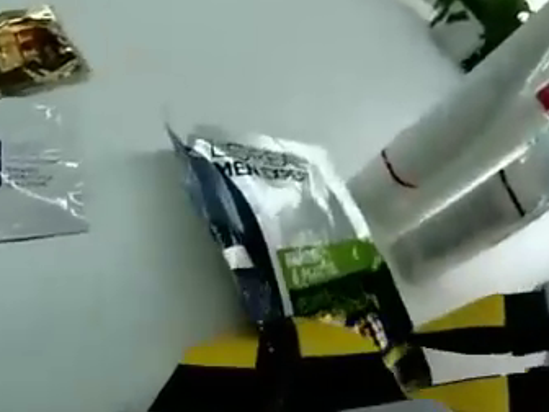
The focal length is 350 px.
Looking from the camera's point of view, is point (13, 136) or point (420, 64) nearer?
point (13, 136)

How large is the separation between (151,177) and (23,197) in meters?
0.055

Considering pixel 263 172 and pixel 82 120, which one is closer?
pixel 82 120

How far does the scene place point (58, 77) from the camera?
0.133m

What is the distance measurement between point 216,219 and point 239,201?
0.016 m

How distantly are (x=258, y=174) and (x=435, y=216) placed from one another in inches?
3.98

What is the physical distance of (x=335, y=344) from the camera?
94 mm

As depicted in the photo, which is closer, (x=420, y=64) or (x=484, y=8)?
(x=420, y=64)

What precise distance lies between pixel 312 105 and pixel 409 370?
0.182 metres

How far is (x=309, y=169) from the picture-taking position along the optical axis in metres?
0.190

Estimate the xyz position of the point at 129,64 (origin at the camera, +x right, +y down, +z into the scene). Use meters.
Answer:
(-0.078, -0.074, 0.162)

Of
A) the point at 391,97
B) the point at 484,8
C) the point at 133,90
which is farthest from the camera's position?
the point at 484,8

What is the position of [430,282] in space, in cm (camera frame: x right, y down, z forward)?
(10.0, 5.1, 20.5)

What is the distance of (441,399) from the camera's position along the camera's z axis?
0.114m

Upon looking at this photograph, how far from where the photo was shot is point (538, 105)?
0.470 ft

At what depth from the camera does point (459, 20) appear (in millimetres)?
696

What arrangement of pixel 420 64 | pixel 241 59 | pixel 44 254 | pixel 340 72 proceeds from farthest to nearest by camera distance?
pixel 420 64
pixel 340 72
pixel 241 59
pixel 44 254

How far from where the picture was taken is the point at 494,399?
10.1 centimetres

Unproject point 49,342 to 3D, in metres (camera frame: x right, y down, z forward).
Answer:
(-0.071, 0.046, 0.088)

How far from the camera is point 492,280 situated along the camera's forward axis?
267 mm

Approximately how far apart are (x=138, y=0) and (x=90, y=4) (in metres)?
0.037

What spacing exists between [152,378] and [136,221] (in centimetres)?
6.0

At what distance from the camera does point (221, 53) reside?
0.209m
